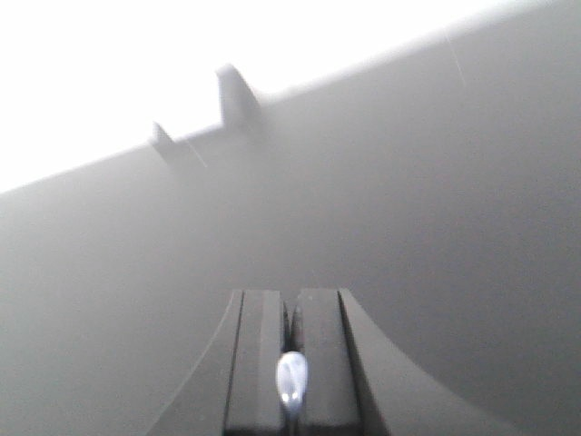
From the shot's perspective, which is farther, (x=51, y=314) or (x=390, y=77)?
(x=390, y=77)

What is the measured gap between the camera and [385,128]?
1.642ft

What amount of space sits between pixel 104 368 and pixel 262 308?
0.333m

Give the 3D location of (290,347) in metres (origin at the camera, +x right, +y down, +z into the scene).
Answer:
(0.000, 0.031, 0.097)

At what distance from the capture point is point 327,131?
549mm

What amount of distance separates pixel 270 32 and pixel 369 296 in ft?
1.451

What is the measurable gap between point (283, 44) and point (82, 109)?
362mm

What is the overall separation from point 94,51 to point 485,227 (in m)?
0.614

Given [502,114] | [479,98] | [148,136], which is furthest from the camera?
[148,136]

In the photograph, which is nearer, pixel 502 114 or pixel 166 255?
pixel 502 114

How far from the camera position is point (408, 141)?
0.461m

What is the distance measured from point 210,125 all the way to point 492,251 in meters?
0.441

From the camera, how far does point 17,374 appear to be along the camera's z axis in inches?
16.56

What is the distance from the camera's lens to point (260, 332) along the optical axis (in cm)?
9.6

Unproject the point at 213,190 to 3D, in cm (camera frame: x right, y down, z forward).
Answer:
(-9.4, -1.8, 55.0)

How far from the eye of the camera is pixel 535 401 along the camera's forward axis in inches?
9.14

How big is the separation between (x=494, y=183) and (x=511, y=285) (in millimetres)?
106

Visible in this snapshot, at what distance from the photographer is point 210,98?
65.7 centimetres

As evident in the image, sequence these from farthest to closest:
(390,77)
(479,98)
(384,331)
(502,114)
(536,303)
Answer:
(390,77)
(479,98)
(502,114)
(384,331)
(536,303)

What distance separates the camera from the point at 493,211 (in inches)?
13.45

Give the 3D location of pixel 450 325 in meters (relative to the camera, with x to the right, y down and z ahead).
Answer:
(0.101, 0.076, 0.283)

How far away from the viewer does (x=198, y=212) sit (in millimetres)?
522

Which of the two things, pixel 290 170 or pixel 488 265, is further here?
pixel 290 170
